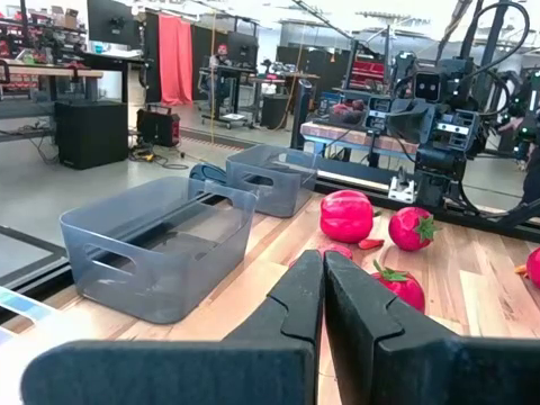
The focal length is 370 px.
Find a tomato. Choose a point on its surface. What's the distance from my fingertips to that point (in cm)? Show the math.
Where the fingertips would meet: pixel (325, 269), depth ≈ 11.0 cm
Tomato: pixel (413, 228), depth ≈ 54.0 cm
Ahead = object depth − fingertip depth = 54.0 − 11.0 = 43.0 cm
Right of the fingertips ≈ 17.1 cm
Down from the fingertips ≈ 1.6 cm
Straight-line distance = √(ahead² + right² + down²) = √(43.0² + 17.1² + 1.6²) = 46.3 cm
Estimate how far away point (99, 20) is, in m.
3.719
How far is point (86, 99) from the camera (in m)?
3.548
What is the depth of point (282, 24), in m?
4.528
